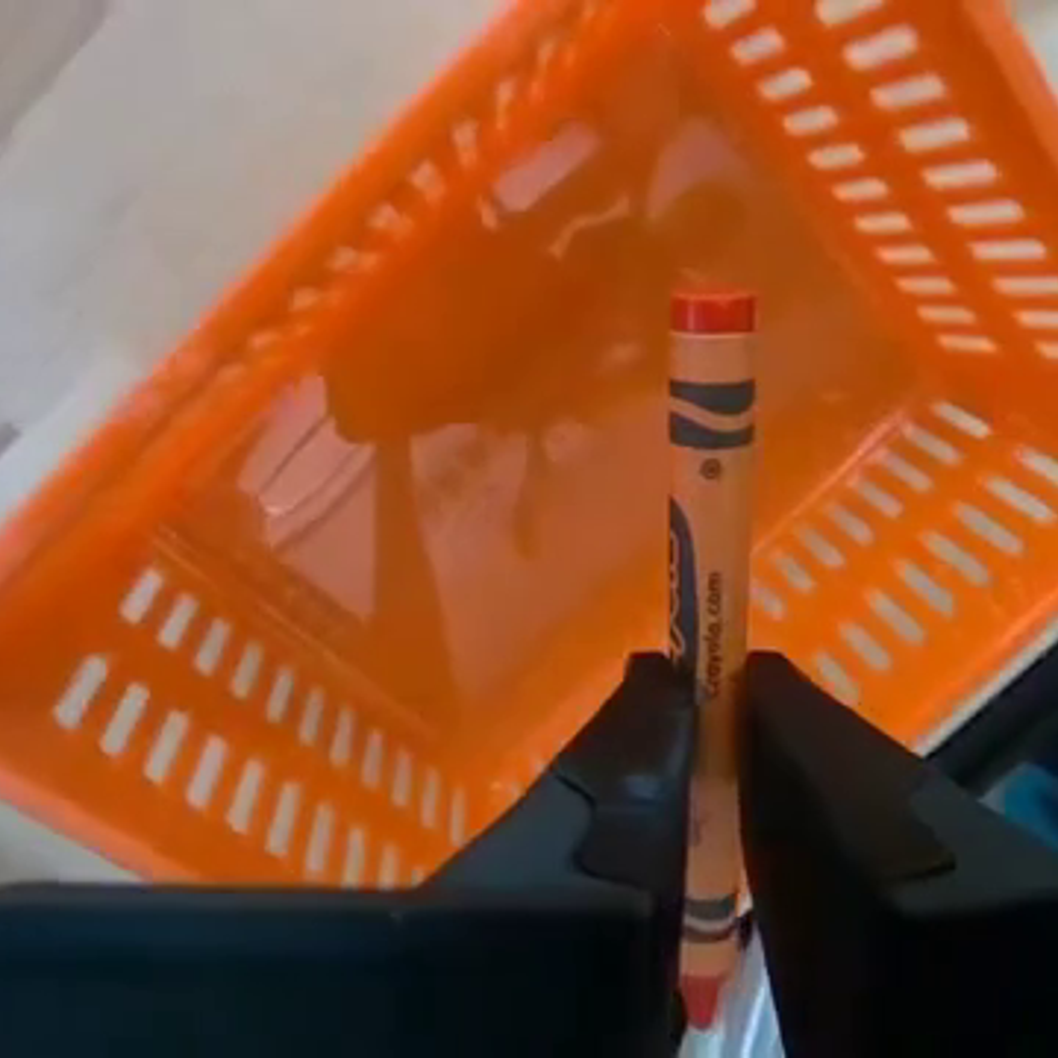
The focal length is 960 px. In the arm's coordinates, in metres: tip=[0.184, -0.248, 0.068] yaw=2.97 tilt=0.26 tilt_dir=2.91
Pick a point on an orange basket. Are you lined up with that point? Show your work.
Orange basket: at (977, 177)
Going straight down, the gripper lands at: (573, 491)
Gap right in the picture: about 0.049 m
Gap up in the picture: about 0.056 m
Picture right, in the arm's axes = (cos(yaw), sin(yaw)) = (cos(2.97), sin(2.97)) = (-0.985, 0.171)
Picture up, in the arm's axes = (-sin(yaw), cos(yaw)) = (-0.171, -0.985)
Move = gap right * picture right + gap up * picture up = 0.049 * (-0.985, 0.171) + 0.056 * (-0.171, -0.985) = (-0.058, -0.047) m
Target = tip + move = (0.184, -0.248) + (-0.058, -0.047) = (0.126, -0.295) m
Length of the move = sqrt((-0.058)^2 + (-0.047)^2) = 0.075 m
Lined up (within 0.02 m)? 0.075 >= 0.02, so no
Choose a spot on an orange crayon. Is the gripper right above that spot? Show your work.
Orange crayon: at (703, 501)
Going straight down, the gripper lands at: (573, 491)
Gap right in the picture: about -0.005 m (measured parallel to the ground, though from here the point appears right of the landing spot)
Gap up in the picture: about 0.028 m
Picture right, in the arm's axes = (cos(yaw), sin(yaw)) = (cos(2.97), sin(2.97)) = (-0.985, 0.171)
Picture up, in the arm's axes = (-sin(yaw), cos(yaw)) = (-0.171, -0.985)
Move = gap right * picture right + gap up * picture up = -0.005 * (-0.985, 0.171) + 0.028 * (-0.171, -0.985) = (0.000, -0.028) m
Target = tip + move = (0.184, -0.248) + (0.000, -0.028) = (0.184, -0.276) m
Length of the move = sqrt(0.000^2 + (-0.028)^2) = 0.028 m
Lined up (within 0.02 m)? 0.028 >= 0.02, so no
